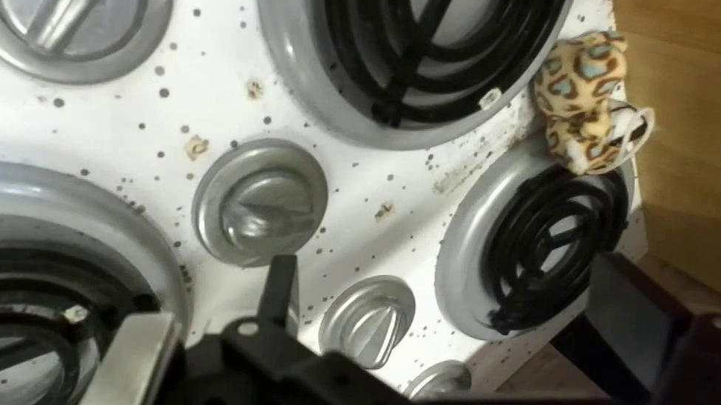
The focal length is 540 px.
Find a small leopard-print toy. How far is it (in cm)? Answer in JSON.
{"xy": [583, 99], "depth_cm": 21.5}
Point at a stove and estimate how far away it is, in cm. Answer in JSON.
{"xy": [354, 188], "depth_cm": 22.1}
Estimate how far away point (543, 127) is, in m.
0.258
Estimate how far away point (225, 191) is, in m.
0.189
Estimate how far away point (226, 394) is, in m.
0.104
